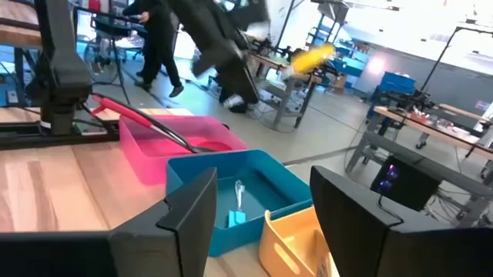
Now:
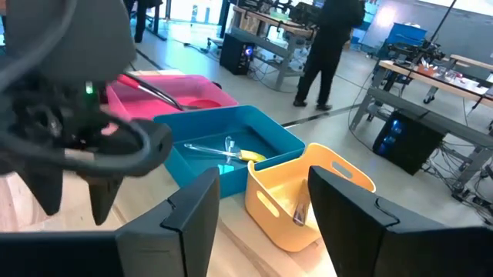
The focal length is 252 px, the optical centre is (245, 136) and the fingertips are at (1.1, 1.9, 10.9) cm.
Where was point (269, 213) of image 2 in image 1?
[288, 269]
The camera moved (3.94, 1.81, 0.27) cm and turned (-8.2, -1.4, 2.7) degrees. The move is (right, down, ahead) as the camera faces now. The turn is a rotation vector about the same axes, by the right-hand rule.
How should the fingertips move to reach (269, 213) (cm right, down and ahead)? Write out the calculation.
Same point in image 1: (288, 269)
Lens distortion: small
Without the rotation = (288, 269) rotated by (8.2, 1.4, -2.7) degrees = (297, 224)
Parallax in x = 297 - 269 = 28 px
Pixels from centre = 297 - 245 = 52 px
Depth = (focal length · move right - pixels from centre · move ahead) / parallax = (252 · 3.94 - 52 · 0.27) / 28 = (992.88 - 14.04) / 28 = 978.84 / 28 = 35.0 cm
Right of the camera ≈ 3.5 cm
Down from the camera ≈ 10.8 cm
From the fingertips = (right, down, depth) - fingertips = (3.5, 10.8, 35.0) - (1.1, 1.9, 10.9) = (2.4, 8.9, 24.1) cm
Between the fingers? no
